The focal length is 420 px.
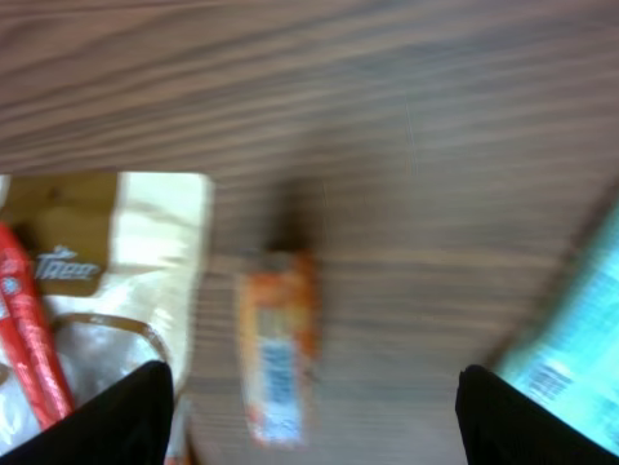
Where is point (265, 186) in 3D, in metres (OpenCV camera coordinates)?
(-0.022, -0.023, 0.212)

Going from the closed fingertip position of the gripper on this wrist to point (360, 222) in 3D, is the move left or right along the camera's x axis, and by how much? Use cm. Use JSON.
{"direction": "right", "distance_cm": 2.4}

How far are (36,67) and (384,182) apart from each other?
189mm

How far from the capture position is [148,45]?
20.9 centimetres

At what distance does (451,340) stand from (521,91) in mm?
125

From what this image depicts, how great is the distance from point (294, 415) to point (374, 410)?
7.1 centimetres

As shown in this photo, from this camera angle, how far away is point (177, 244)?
8.23 inches

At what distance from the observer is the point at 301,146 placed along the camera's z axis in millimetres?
207

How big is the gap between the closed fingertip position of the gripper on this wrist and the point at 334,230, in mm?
122

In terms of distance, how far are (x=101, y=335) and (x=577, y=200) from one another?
0.237 meters

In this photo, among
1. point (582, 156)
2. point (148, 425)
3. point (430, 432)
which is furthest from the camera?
point (430, 432)

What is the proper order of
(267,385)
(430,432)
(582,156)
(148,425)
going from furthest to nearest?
1. (430,432)
2. (582,156)
3. (267,385)
4. (148,425)

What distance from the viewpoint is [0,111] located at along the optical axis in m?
0.223

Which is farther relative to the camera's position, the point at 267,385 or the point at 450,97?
the point at 450,97

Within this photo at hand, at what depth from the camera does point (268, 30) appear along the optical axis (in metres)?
0.201

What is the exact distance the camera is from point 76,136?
0.723 ft

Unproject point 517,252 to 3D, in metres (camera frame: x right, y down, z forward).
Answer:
(0.102, 0.010, 0.201)

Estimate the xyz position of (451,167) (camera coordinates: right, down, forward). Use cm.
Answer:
(6.9, -3.1, 20.0)

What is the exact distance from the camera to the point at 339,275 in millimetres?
214

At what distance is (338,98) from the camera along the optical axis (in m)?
0.201

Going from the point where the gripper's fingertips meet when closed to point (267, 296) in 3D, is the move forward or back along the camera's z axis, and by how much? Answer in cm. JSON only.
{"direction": "forward", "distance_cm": 7.1}

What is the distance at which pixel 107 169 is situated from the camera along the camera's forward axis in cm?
22.1

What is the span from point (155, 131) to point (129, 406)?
0.554 ft

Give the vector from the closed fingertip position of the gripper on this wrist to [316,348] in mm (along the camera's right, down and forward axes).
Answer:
(2, 27, 127)

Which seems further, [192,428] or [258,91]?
[192,428]

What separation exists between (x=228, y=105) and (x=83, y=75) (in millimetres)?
78

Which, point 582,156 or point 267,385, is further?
point 582,156
